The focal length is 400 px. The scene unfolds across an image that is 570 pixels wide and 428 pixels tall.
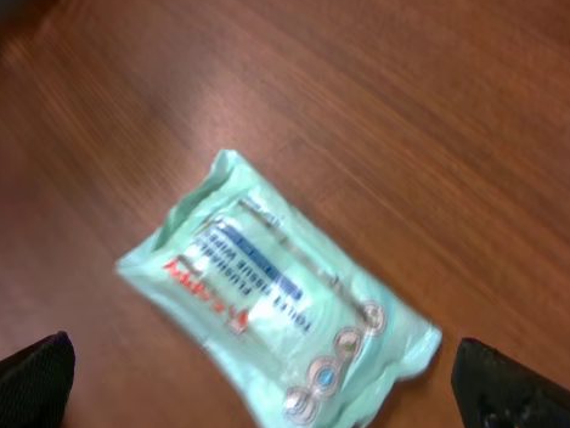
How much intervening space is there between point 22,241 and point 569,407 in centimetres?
23.1

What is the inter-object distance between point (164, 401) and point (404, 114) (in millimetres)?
189

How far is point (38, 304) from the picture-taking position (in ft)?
0.625

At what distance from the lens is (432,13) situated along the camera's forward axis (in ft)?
0.798

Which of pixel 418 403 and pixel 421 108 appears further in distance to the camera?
pixel 421 108

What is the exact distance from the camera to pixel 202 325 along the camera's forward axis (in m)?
0.167

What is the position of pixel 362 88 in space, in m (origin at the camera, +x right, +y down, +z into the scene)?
(0.044, -0.072, 0.227)

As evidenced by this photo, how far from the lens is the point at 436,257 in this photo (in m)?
0.193

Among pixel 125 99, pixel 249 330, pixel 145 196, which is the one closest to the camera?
pixel 249 330

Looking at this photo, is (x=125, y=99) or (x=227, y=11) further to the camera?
(x=227, y=11)

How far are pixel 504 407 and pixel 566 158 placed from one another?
17.8 centimetres

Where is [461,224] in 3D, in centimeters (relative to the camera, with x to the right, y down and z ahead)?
(8.7, 0.5, 19.8)

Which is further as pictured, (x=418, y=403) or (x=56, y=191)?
(x=56, y=191)

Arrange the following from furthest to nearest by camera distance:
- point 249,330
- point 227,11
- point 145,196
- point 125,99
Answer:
point 227,11, point 125,99, point 145,196, point 249,330

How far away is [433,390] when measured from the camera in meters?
0.173

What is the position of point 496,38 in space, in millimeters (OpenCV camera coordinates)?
(124, -103, 235)

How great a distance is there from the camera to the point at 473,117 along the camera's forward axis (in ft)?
0.717

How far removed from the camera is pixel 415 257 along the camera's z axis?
19.4 cm

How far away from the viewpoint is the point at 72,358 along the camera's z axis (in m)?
0.093

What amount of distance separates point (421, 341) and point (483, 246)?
0.193 feet

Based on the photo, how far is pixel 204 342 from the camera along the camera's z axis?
0.552 ft

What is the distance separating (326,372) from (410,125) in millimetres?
136

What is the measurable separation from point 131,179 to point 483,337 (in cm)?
19.1
